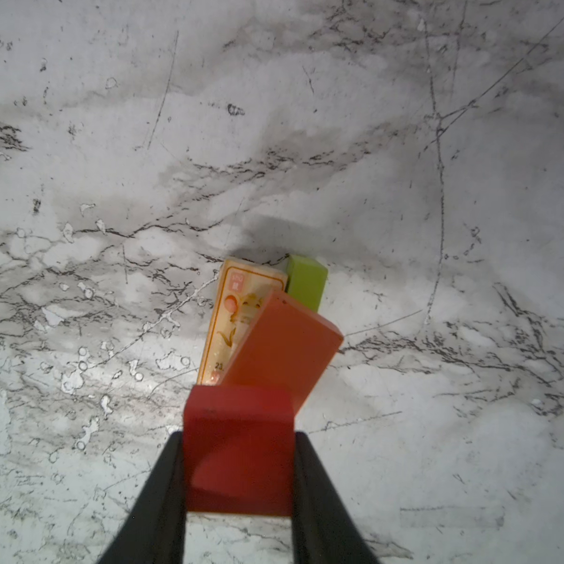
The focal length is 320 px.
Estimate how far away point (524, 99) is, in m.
0.149
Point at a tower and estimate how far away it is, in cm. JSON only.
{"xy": [280, 351], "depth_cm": 11.3}
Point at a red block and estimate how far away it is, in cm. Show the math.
Location: (239, 473)
Endpoints: (183, 448), (294, 452)
Size in pixels = √((294 − 183)² + (452 − 448)²) = 111 px
Actual size ≈ 3.0 cm
Distance = focal length × actual size / size in pixels = 320 × 3.0 / 111 = 8.6 cm
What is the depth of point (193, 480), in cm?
8.7
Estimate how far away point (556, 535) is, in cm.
17.9
